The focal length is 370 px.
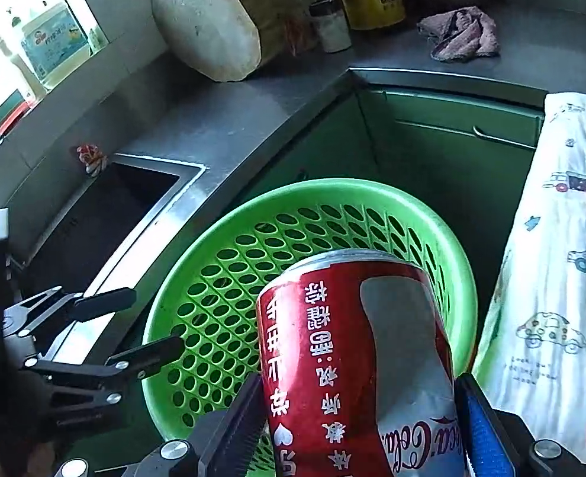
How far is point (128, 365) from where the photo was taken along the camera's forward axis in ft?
0.598

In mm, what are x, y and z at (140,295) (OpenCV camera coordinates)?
(-185, 62, 407)

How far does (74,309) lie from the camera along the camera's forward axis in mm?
237

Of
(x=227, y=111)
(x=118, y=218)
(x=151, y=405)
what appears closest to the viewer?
(x=151, y=405)

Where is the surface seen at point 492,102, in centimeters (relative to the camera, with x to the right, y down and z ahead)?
(27.9, -21.0, 45.1)

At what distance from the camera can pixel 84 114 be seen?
0.724 meters

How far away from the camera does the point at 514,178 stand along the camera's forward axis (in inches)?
19.90

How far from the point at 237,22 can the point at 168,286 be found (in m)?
0.480

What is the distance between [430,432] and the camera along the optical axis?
0.259 feet

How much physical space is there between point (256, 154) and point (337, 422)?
440mm

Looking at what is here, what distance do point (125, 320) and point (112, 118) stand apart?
1.939 ft

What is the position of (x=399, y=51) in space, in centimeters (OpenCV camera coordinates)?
(17.1, -33.6, 56.3)

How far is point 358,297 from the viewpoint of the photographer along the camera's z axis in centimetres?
9.6

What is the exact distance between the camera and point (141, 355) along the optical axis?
0.193 m

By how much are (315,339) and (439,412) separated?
0.129 ft

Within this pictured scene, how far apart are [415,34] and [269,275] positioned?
1.787ft

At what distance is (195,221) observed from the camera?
1.453 feet

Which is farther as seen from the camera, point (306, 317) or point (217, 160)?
point (217, 160)

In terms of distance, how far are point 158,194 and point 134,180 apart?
97mm

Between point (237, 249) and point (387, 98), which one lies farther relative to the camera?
point (387, 98)

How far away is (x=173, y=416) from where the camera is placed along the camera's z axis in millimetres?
243

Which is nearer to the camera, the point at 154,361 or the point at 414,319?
the point at 414,319

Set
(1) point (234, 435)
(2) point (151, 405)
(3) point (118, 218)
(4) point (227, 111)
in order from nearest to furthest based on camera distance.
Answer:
(1) point (234, 435), (2) point (151, 405), (4) point (227, 111), (3) point (118, 218)
